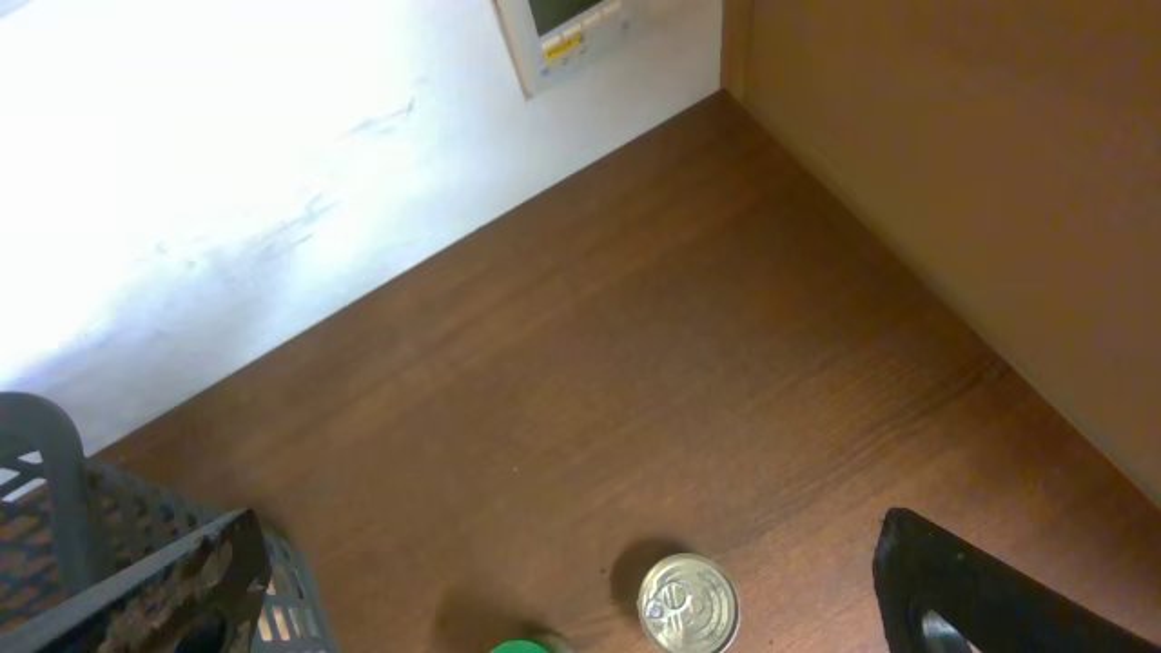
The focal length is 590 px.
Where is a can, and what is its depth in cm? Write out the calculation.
Position in the image: (690, 601)
Opposite edges: (637, 603), (737, 603)
Size in the image = 737 - 637 = 100 px
Real size ≈ 7.5 cm
Distance = focal length × real size / size in the image = 590 × 7.5 / 100 = 44.2 cm
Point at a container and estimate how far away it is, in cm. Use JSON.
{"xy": [109, 543], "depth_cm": 29.9}
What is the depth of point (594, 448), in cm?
53.8
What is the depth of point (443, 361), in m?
0.602
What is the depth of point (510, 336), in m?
0.601
